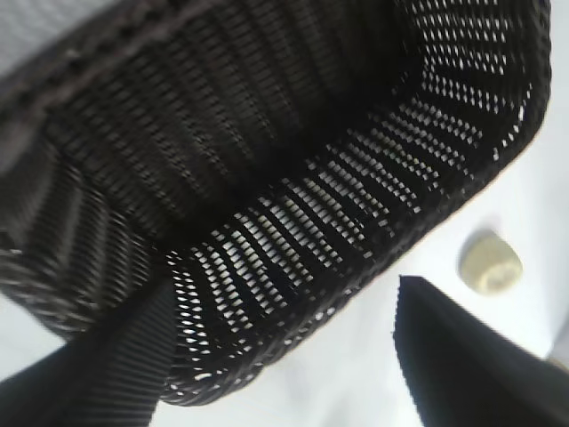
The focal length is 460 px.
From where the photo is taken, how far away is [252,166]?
0.32 meters

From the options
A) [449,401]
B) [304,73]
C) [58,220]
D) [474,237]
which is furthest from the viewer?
[474,237]

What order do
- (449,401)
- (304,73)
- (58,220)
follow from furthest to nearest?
(304,73)
(58,220)
(449,401)

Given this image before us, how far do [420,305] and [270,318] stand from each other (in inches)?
6.80

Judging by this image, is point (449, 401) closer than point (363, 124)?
Yes

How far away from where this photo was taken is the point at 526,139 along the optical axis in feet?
0.99

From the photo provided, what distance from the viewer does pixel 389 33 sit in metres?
0.33

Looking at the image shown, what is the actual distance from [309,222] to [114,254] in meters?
0.12

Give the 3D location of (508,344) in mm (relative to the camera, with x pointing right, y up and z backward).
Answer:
(44, -29, -92)

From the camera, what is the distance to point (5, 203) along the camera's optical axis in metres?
0.19

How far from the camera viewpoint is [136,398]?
7.9 cm

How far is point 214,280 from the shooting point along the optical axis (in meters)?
0.30

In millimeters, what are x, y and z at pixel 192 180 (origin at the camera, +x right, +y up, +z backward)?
(-65, 14, -306)

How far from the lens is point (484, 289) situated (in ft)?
1.67

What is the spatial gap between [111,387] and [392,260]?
0.770 feet

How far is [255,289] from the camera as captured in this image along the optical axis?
290 millimetres

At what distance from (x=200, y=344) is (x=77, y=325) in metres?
0.09

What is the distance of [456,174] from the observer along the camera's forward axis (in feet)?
0.98

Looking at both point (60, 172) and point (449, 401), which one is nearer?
point (449, 401)

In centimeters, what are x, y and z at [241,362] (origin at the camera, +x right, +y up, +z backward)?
(-2.7, -8.9, -25.5)

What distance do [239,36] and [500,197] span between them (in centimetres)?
34.9

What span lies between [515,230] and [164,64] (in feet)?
1.45
